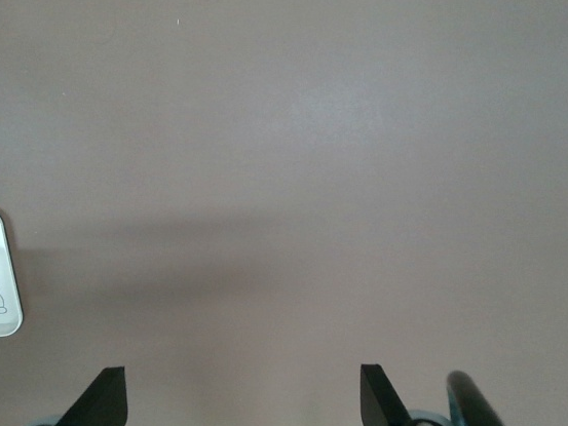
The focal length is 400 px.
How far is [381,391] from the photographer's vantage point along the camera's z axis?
4.93 inches

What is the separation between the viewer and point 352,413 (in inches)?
26.83

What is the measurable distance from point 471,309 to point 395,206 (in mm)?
218

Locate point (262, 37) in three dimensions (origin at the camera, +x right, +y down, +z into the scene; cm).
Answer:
(-3.2, -25.8, 59.1)

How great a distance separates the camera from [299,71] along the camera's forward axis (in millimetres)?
599

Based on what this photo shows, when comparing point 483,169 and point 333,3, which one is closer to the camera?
point 333,3

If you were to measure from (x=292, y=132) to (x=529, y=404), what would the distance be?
2.032 feet

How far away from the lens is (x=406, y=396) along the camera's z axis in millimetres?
679

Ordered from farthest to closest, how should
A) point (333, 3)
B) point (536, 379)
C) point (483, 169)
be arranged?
point (536, 379) > point (483, 169) > point (333, 3)

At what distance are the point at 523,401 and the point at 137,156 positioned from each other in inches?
30.24

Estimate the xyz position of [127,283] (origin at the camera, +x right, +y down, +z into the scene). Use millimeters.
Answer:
(-257, 116, 639)

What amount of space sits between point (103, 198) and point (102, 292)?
156 mm

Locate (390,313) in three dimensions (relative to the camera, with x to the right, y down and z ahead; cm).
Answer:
(17.6, 16.7, 65.7)

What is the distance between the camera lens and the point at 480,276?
0.65m

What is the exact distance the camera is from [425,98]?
60.9cm

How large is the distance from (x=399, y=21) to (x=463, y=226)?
327 millimetres

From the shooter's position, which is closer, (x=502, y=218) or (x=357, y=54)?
(x=357, y=54)

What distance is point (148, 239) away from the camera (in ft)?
2.06

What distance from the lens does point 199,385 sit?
66.8 cm

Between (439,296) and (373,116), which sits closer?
(373,116)

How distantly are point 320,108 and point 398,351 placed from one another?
419 mm

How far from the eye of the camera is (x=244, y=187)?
622mm

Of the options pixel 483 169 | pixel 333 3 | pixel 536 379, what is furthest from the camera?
pixel 536 379
